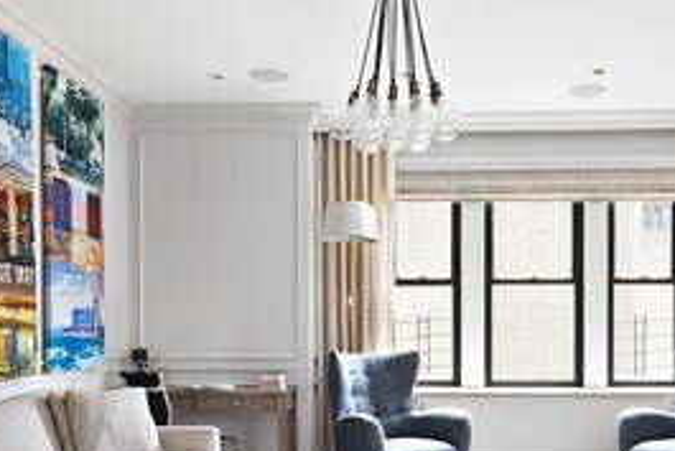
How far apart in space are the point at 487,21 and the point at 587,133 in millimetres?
2298

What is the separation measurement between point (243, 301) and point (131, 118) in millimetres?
1489

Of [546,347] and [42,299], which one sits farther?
[546,347]

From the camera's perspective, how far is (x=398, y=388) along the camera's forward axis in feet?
19.8

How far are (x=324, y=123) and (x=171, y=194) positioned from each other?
46.5 inches

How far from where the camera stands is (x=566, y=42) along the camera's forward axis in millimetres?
4891

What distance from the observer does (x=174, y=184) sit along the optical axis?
21.2 feet

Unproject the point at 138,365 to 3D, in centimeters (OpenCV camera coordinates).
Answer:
(-131, 94, 618)

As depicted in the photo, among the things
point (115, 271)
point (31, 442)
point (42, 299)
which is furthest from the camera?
point (115, 271)

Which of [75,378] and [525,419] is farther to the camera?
[525,419]

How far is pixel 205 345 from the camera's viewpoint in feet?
20.8

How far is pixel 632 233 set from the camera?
6.68 m

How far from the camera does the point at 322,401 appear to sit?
6.44 metres

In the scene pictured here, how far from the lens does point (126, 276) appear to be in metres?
6.35

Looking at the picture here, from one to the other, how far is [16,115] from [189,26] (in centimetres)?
97

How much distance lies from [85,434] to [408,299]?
2.96 metres

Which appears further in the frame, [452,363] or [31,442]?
[452,363]

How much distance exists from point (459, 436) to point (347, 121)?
2.89 m

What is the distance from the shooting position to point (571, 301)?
6.68 meters

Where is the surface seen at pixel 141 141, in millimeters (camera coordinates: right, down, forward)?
(-1351, -577, 6507)

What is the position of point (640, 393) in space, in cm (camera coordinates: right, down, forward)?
(213, 118, 632)

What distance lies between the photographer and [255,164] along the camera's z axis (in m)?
6.41

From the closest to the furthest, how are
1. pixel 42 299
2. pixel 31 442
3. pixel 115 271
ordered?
pixel 31 442 < pixel 42 299 < pixel 115 271
